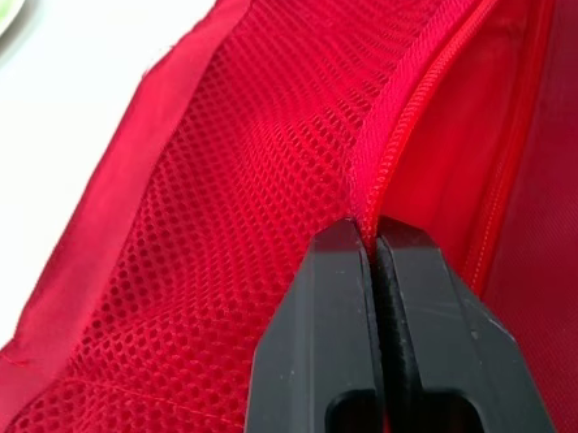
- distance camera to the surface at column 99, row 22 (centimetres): 29.8
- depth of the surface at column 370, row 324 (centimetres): 6.5
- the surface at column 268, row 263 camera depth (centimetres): 11.7
